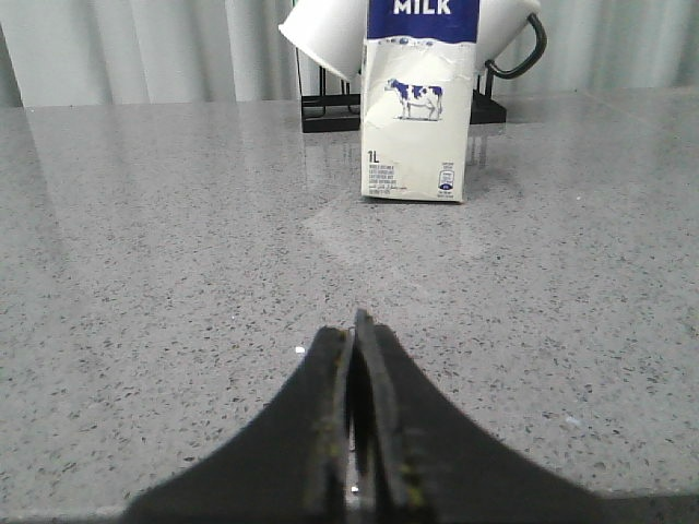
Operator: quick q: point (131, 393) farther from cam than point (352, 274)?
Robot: no
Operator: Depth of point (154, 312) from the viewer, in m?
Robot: approx. 0.274 m
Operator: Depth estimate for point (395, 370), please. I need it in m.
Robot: approx. 0.091 m
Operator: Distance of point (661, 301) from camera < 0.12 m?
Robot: no
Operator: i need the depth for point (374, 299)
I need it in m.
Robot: approx. 0.279 m
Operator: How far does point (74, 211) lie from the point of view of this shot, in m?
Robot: approx. 0.400 m
